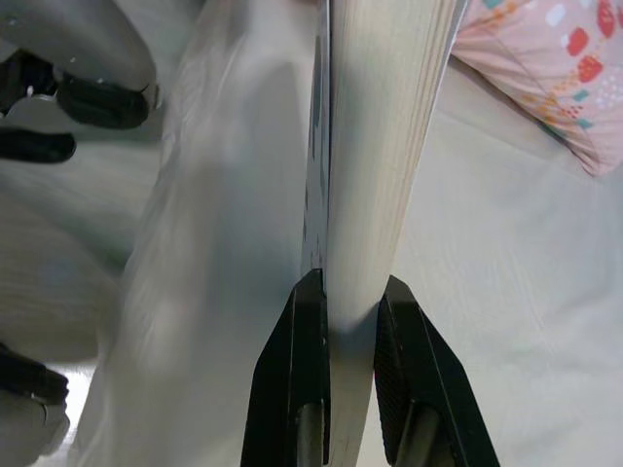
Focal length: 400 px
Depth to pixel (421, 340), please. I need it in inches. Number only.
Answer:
3
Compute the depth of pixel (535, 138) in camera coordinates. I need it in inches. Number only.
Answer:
20
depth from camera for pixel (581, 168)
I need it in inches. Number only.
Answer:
21
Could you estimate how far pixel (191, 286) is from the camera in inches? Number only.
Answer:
10
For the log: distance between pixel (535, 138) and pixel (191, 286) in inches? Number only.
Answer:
19
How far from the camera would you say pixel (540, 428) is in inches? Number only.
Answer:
14
